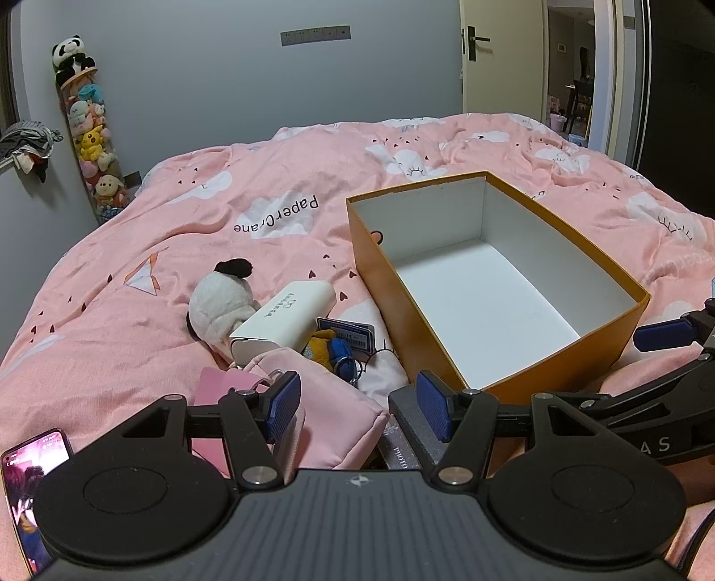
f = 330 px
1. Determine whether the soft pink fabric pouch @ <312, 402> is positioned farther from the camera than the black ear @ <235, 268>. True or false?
false
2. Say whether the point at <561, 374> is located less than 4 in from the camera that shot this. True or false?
false
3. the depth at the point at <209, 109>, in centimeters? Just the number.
167.0
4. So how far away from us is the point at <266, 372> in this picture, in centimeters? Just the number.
24.7
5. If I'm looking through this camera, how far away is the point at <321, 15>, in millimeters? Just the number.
1486
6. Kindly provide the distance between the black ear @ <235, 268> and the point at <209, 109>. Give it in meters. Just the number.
1.909
